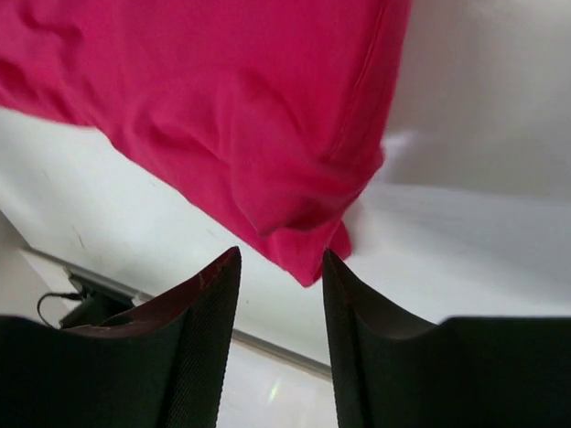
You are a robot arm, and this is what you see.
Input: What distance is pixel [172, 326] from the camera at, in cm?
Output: 7.3 cm
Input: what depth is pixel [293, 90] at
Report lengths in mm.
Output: 145 mm
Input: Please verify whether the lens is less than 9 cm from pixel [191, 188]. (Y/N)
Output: N
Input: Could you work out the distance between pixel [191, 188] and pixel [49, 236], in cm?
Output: 44.2 cm
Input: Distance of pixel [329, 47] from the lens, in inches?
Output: 5.0 in
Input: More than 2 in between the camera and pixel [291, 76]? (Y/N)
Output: Y
